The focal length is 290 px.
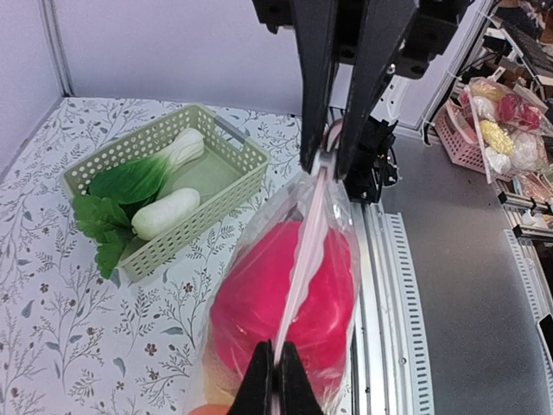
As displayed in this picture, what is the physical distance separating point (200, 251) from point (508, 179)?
0.875 m

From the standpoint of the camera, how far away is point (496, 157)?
0.579 meters

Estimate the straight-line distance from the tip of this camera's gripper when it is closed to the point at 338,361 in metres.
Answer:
0.036

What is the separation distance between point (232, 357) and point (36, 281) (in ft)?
1.427

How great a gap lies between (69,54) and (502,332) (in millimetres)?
1195

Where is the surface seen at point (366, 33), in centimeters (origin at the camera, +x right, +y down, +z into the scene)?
(3.4, -6.1, 9.1)

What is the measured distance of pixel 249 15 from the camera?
54.9 centimetres

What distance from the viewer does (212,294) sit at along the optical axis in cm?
40.0

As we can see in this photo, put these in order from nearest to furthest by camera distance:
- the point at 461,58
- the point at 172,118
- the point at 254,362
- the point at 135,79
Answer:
the point at 254,362, the point at 172,118, the point at 461,58, the point at 135,79

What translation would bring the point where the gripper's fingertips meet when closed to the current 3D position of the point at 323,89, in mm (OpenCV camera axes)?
(18, -94, 9)

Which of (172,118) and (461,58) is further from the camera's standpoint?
(461,58)

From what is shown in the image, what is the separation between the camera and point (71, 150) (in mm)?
515

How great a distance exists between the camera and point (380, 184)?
0.557 metres

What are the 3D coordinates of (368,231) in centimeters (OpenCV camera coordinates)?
(17.1, 5.0, 51.2)

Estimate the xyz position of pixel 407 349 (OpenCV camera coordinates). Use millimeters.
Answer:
(206, 225, 385)

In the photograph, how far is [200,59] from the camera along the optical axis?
2.071ft

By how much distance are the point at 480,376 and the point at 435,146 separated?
594 mm

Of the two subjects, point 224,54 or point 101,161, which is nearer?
point 101,161

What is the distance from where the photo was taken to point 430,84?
654 mm

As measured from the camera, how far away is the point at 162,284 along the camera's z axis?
1.294 ft

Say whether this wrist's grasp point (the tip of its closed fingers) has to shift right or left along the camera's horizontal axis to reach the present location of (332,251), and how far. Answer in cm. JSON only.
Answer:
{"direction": "right", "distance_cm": 2.5}

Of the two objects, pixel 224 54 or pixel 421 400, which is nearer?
pixel 421 400

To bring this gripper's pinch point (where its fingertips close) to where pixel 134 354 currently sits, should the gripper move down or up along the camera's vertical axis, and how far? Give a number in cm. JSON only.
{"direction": "down", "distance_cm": 14.8}

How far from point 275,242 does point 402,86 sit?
0.398 metres

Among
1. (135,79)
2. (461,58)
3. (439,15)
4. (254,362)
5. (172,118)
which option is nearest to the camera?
(254,362)

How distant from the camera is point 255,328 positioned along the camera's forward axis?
0.348 ft

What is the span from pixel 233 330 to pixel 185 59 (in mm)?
683
